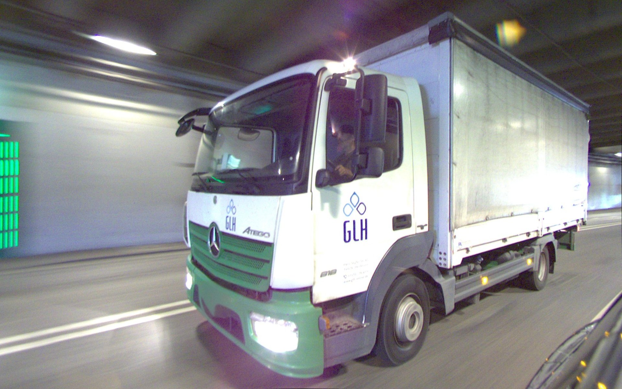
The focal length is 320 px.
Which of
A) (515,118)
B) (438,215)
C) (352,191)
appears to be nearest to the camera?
(352,191)

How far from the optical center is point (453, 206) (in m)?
3.14

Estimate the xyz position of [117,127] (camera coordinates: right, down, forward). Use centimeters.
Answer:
(-468, -149, 794)

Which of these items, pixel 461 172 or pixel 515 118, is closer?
pixel 461 172

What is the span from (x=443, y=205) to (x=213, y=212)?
255 cm

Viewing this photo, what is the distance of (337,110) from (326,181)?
20.5 inches

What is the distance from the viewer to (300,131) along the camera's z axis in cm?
458

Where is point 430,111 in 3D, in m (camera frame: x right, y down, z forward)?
(1.29, -0.79, 3.36)

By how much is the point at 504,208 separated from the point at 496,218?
235mm

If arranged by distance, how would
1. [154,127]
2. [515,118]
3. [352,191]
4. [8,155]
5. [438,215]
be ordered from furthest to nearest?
[154,127]
[8,155]
[515,118]
[438,215]
[352,191]

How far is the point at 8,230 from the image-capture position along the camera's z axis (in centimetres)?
662

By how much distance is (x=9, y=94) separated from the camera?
6667 mm

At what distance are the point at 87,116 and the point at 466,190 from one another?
8213 mm

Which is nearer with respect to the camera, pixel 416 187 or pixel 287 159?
pixel 416 187

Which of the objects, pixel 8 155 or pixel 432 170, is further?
pixel 8 155

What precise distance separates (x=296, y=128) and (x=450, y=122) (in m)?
2.13

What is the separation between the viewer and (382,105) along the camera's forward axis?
2.27 meters

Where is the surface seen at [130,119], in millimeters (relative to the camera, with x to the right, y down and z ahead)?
(-4469, -1724, 8128)

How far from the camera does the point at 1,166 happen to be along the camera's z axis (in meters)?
6.53

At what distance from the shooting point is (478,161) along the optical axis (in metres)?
3.27

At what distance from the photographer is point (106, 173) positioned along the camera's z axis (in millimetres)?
7770

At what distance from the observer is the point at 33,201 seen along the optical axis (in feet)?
22.7

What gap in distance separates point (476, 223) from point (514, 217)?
100cm
